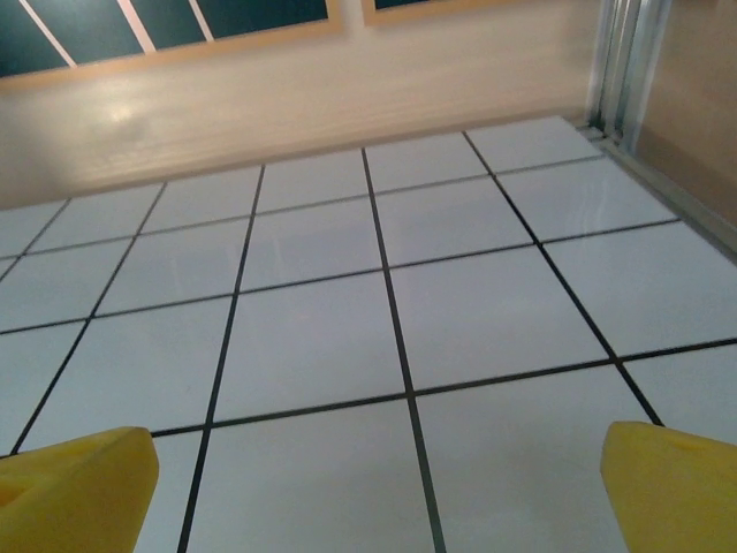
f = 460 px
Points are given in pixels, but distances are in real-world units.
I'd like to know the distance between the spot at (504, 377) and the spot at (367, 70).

Around 33.5 centimeters

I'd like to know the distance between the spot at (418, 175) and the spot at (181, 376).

Around 24.8 centimeters

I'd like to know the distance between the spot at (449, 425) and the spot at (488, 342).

Around 5.4 centimeters

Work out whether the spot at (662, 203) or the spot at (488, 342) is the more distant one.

The spot at (662, 203)

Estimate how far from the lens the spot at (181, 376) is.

Around 24.9 centimeters

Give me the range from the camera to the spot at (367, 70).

Around 43.4 centimeters

